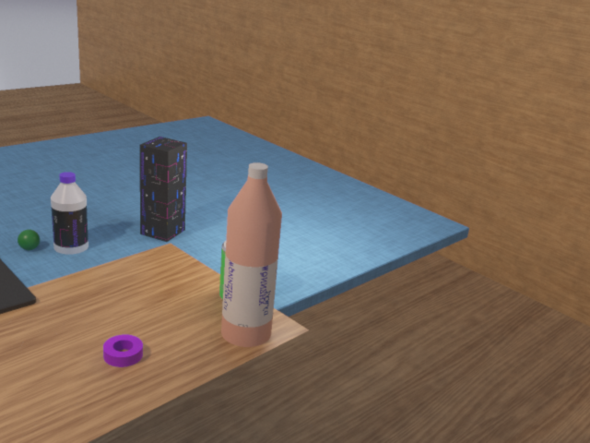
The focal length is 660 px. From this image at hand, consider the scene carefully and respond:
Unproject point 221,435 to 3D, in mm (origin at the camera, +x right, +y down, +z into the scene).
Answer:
(-230, 670, 2080)

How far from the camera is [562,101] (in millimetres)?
2739

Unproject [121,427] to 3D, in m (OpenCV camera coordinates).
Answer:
(-0.542, 0.643, 2.071)

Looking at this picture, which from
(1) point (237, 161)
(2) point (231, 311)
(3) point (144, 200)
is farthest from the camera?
(1) point (237, 161)

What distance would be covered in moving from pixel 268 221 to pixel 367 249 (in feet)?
1.698

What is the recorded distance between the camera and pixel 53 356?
3.469 feet

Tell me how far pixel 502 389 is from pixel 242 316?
163.4cm

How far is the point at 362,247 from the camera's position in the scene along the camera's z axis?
4.967 feet

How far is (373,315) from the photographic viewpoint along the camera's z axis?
2.801 meters

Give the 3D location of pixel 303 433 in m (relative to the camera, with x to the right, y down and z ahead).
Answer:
(0.028, 0.678, 2.119)

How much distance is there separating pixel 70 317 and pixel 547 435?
5.635 ft

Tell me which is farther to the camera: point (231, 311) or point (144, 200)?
point (144, 200)

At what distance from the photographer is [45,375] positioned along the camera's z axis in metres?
1.015

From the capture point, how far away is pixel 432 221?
1686 mm

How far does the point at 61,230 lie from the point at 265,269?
50.5 centimetres

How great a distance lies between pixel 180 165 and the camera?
1.421 m

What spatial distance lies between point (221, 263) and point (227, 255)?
0.151 metres

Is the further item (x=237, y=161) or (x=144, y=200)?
(x=237, y=161)

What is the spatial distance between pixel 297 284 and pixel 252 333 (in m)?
0.239

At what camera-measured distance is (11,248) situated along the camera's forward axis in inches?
53.64

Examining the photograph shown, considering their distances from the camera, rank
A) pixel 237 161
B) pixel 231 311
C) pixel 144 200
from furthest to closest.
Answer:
1. pixel 237 161
2. pixel 144 200
3. pixel 231 311

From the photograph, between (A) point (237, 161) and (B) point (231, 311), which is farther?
(A) point (237, 161)

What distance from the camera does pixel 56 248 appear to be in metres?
1.365
